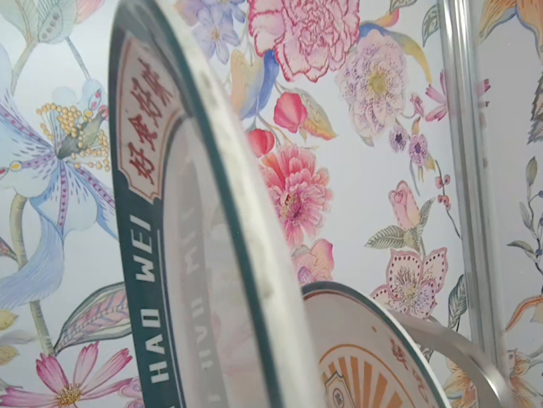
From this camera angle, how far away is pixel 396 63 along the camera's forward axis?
63.0cm

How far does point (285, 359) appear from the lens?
0.212ft

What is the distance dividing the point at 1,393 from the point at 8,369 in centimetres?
1.9

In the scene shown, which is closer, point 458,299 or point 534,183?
point 534,183

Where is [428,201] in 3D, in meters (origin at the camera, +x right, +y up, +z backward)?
(0.244, 0.004, -0.666)

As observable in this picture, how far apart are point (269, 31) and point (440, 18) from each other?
0.291 metres

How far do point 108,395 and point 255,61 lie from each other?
36.8cm

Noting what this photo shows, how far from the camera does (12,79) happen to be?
0.428 meters

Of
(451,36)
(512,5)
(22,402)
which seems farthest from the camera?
(451,36)

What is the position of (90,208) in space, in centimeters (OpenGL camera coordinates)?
(-16.7, -0.6, -45.6)

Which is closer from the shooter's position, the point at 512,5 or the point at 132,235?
the point at 132,235

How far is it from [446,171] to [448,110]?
0.289 feet

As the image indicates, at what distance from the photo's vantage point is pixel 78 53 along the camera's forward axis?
452 mm

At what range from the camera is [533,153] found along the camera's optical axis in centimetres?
59.9

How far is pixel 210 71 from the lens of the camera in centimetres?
8.3

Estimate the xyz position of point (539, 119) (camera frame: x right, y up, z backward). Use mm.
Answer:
(371, 109, -585)

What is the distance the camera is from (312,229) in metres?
0.573

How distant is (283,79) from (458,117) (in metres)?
0.300

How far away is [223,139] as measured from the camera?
0.248 feet

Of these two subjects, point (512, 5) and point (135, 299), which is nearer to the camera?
point (135, 299)

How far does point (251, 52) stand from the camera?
531 millimetres

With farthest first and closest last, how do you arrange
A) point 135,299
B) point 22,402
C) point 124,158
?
1. point 22,402
2. point 135,299
3. point 124,158

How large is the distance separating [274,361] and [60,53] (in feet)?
1.466
